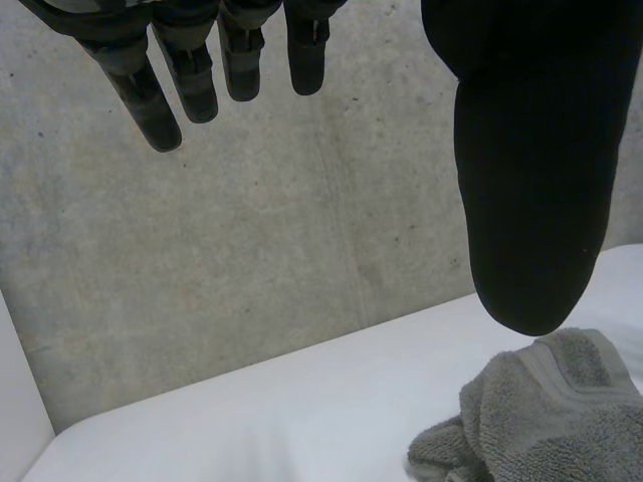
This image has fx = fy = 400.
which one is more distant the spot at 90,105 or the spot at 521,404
The spot at 90,105
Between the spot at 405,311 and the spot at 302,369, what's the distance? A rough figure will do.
24 cm
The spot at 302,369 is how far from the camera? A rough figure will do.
67 cm
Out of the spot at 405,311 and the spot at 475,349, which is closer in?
The spot at 475,349
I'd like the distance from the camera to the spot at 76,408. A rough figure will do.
67 cm
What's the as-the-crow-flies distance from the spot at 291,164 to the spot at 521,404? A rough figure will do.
53 cm
